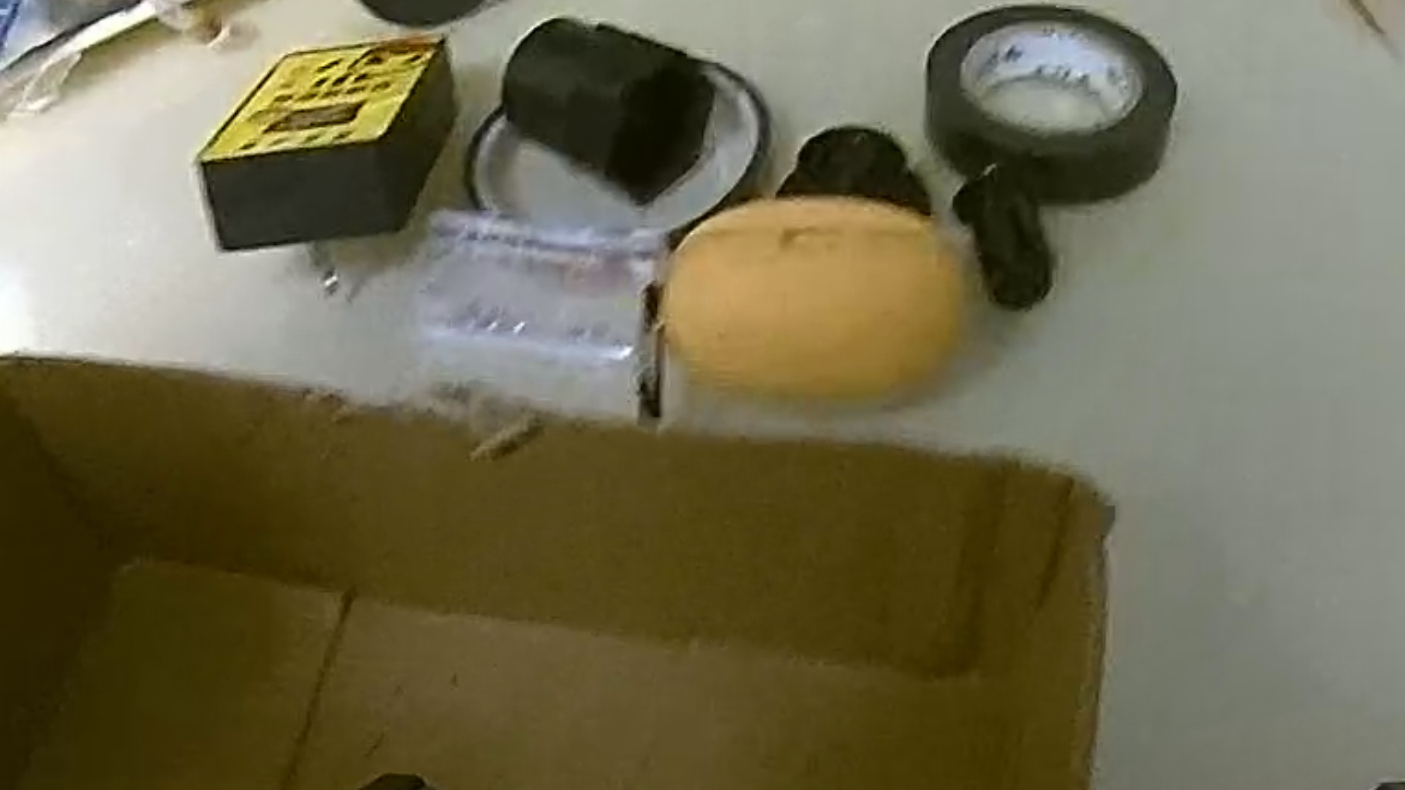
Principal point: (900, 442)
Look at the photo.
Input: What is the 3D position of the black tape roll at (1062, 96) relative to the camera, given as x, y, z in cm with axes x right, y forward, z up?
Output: (4.7, 41.0, 11.0)
